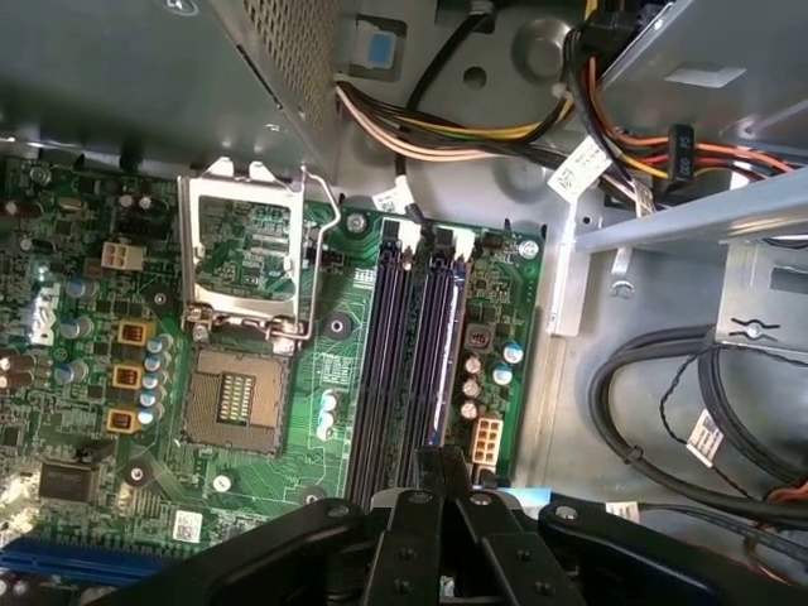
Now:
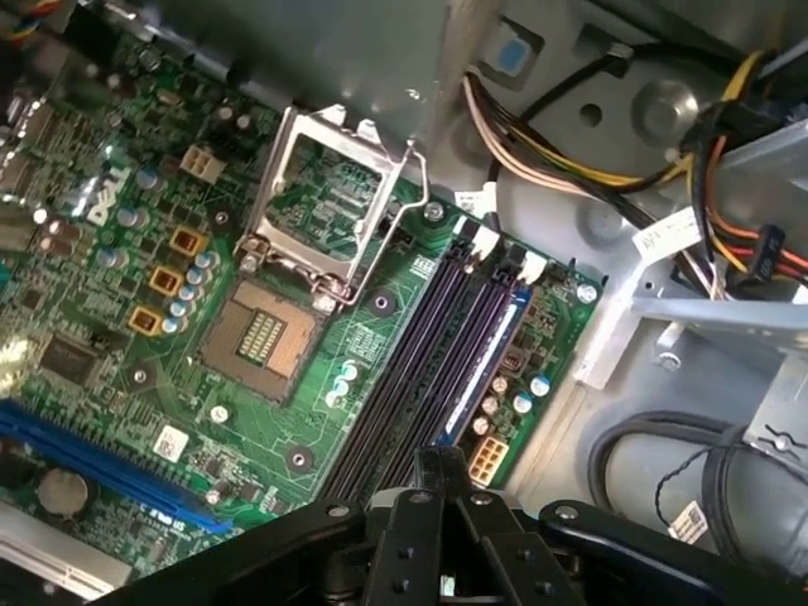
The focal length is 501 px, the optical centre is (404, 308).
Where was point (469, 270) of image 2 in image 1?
[407, 267]
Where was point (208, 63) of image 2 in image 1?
[99, 158]
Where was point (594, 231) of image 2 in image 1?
[518, 186]
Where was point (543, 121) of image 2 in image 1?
[432, 100]
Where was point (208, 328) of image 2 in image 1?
[184, 406]
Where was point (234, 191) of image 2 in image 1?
[162, 270]
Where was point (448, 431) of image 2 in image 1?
[436, 427]
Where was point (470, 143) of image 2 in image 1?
[371, 145]
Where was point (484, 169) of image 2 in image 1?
[391, 166]
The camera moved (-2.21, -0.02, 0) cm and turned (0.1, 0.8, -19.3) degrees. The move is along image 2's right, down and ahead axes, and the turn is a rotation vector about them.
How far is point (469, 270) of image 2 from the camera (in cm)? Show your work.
In image 1: (407, 267)
Lens distortion: small
Without the rotation = (407, 267) rotated by (-0.1, -0.8, 19.3) degrees = (413, 270)
Parallax in x = 413 − 469 = -56 px
Pixels from centre = 413 − 404 = 9 px
Depth = (focal length × move right − pixels from centre × move ahead) ÷ parallax = (501 × (-2.21) − 9 × 0) ÷ (-56) = (-1107.21 − 0) ÷ (-56) = -1107.21 ÷ (-56) = 19.8 cm
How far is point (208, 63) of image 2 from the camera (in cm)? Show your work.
In image 1: (99, 158)
Lens distortion: small
Without the rotation = (99, 158) rotated by (-0.1, -0.8, 19.3) degrees = (157, 64)
Parallax in x = 157 − 208 = -51 px
Pixels from centre = 157 − 404 = -247 px
Depth = (focal length × move right − pixels from centre × move ahead) ÷ parallax = (501 × (-2.21) − (-247) × 0) ÷ (-51) = (-1107.21 − 0) ÷ (-51) = -1107.21 ÷ (-51) = 21.7 cm
